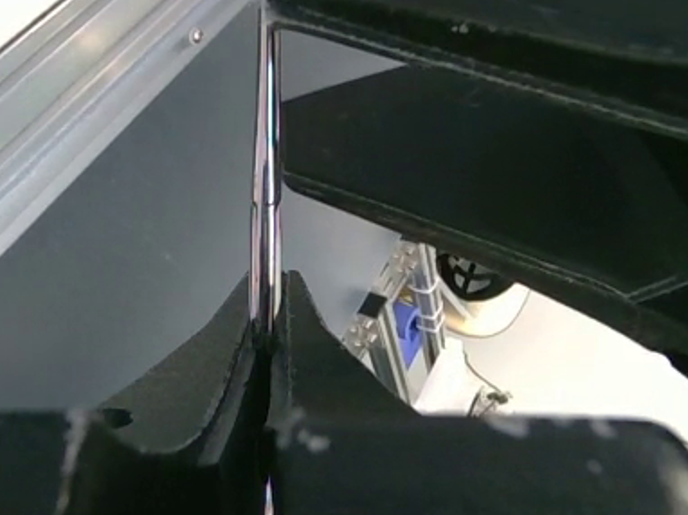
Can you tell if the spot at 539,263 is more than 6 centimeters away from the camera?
yes
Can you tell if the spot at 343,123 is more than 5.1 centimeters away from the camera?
yes
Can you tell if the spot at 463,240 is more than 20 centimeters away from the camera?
no
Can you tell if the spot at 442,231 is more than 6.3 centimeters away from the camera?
yes
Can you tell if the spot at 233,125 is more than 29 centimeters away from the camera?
yes
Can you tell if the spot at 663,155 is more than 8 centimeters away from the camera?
yes
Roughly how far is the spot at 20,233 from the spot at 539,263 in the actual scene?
Looks like 34.1 centimeters.
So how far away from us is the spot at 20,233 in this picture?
It's roughly 38.5 centimeters from the lens.
